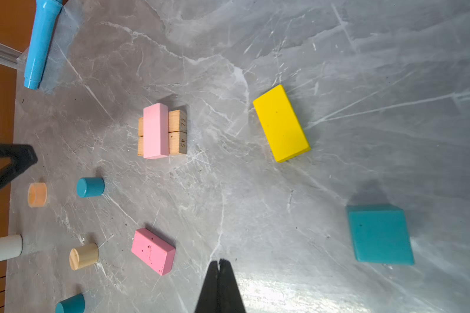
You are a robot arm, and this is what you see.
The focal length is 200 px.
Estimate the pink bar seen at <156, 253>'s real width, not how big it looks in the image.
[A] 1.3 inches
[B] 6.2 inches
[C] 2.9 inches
[A] 1.3 inches
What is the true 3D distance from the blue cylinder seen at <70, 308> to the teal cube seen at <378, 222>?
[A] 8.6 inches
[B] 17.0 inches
[B] 17.0 inches
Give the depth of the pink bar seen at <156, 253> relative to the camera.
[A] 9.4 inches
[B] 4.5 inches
[A] 9.4 inches
